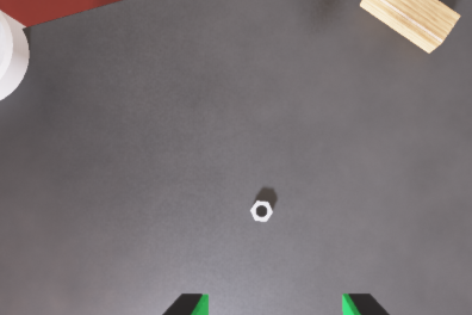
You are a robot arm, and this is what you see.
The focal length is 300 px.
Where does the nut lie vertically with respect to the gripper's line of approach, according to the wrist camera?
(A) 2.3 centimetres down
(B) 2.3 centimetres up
(B)
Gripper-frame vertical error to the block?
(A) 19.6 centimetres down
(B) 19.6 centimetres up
(B)
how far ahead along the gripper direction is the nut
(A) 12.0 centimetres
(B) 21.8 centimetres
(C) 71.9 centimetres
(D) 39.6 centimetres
(A)
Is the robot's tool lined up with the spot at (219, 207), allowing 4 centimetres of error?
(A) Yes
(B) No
(B)
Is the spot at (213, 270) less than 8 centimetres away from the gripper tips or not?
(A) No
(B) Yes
(A)
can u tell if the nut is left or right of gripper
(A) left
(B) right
(A)
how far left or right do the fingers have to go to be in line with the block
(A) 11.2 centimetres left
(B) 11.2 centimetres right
(B)
